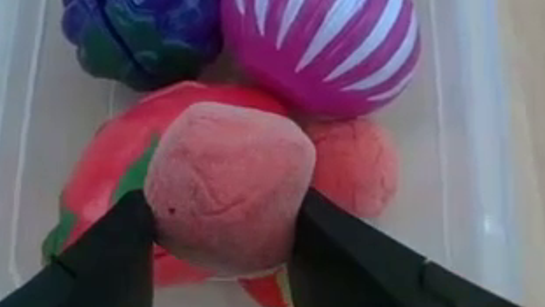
[INFO] pixel 540,74 depth estimate (cm): 19.5
[INFO] pixel 39,281 depth (cm): 6.6
[INFO] pixel 281,88 → pixel 540,74 length (cm): 9.4
[INFO] depth reading for pixel 90,188 (cm): 13.5
[INFO] depth to pixel 437,304 (cm): 6.9
[INFO] depth separation pixel 69,290 to pixel 261,202 (cm): 3.0
[INFO] camera depth of pixel 281,88 (cm): 14.7
